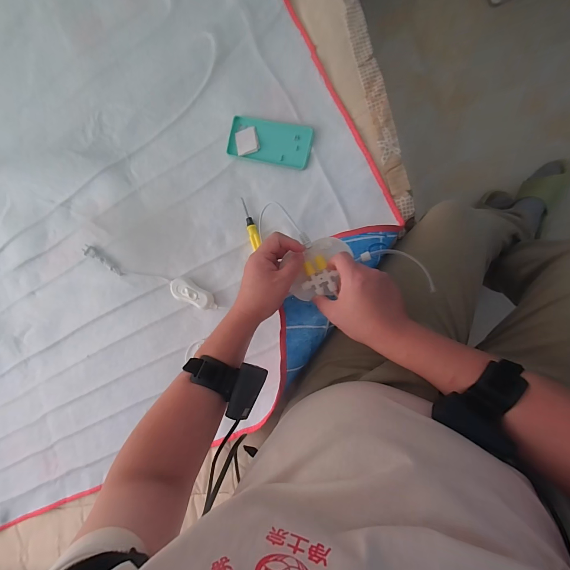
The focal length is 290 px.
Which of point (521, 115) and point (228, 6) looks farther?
point (521, 115)

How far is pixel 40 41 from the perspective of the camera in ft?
2.338

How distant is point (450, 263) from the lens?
1.359 feet

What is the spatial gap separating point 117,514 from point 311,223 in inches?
18.85

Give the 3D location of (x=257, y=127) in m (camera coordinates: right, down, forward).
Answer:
(-0.053, -0.297, 0.571)

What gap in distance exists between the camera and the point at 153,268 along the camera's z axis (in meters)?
0.625

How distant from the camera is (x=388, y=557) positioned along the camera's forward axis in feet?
0.584

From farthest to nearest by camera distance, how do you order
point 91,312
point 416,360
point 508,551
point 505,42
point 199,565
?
point 505,42, point 91,312, point 416,360, point 508,551, point 199,565

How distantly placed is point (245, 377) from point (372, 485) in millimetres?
192

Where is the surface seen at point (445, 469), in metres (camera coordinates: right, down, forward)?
(0.131, 0.151, 0.230)

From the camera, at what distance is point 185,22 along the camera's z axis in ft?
1.989

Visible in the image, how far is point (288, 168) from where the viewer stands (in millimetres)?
566

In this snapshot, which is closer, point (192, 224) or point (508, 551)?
point (508, 551)

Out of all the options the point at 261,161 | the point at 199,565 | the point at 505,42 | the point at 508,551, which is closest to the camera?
the point at 199,565

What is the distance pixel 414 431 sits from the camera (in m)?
0.262

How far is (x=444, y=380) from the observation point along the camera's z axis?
312 millimetres

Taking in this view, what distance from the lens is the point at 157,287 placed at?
614mm

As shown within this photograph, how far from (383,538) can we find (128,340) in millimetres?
595

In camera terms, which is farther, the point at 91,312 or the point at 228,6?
the point at 91,312

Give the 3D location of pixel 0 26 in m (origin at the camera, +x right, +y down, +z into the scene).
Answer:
(-0.685, -0.619, 0.731)

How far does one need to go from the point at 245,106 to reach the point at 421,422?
607 mm

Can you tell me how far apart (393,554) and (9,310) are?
3.167 ft

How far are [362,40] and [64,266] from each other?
777 millimetres
